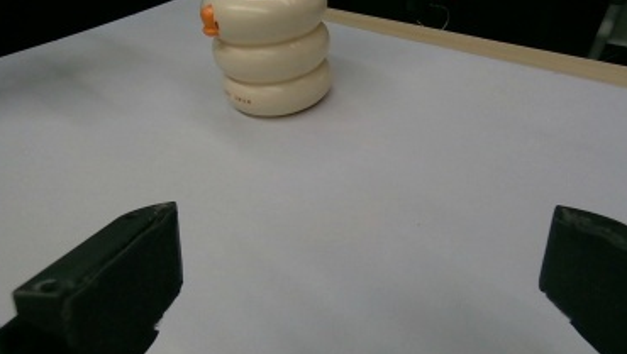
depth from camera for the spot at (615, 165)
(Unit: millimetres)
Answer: approx. 246 millimetres
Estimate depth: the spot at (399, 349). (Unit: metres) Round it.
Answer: approx. 0.17 metres
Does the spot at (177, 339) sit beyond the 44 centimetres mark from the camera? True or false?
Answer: false
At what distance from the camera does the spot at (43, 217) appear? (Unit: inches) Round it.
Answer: approx. 10 inches
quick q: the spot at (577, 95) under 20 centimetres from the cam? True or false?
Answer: false
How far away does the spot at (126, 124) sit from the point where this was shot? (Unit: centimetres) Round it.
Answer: approx. 35 centimetres
